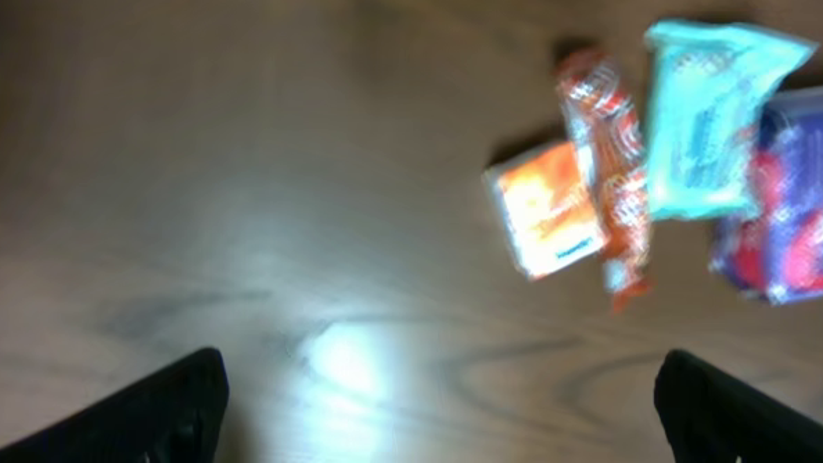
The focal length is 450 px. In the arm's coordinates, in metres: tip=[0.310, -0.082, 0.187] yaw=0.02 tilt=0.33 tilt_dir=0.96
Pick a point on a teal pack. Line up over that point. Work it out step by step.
Teal pack: at (723, 63)
Where the gripper would land: (375, 210)
Offset right in the image ≈ 0.200 m
Offset up in the image ≈ 0.091 m
Image right, in the arm's axes = (cos(yaw), sin(yaw)) = (cos(0.02), sin(0.02)) = (1.000, 0.020)
Image up, in the arm's axes = (-sin(yaw), cos(yaw)) = (-0.020, 1.000)
Move = offset right · image right + offset up · image up = 0.200 · (1.000, 0.020) + 0.091 · (-0.020, 1.000) = (0.198, 0.095) m
Target = tip + move = (0.310, -0.082) + (0.198, 0.095) = (0.508, 0.013) m
Distance to move = √(0.198² + 0.095²) = 0.220 m
Lined up before the move (within 0.02 m)? 0.220 ≥ 0.02, so no
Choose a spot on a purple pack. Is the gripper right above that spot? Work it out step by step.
Purple pack: at (798, 254)
Where the gripper would land: (375, 210)
Offset right in the image ≈ 0.255 m
Offset up in the image ≈ -0.022 m
Image right, in the arm's axes = (cos(yaw), sin(yaw)) = (cos(0.02), sin(0.02)) = (1.000, 0.020)
Image up, in the arm's axes = (-sin(yaw), cos(yaw)) = (-0.020, 1.000)
Move = offset right · image right + offset up · image up = 0.255 · (1.000, 0.020) + (-0.022) · (-0.020, 1.000) = (0.255, -0.017) m
Target = tip + move = (0.310, -0.082) + (0.255, -0.017) = (0.565, -0.099) m
Distance to move = √(0.255² + (-0.017)²) = 0.256 m
Lined up (within 0.02 m)? 0.256 ≥ 0.02, so no
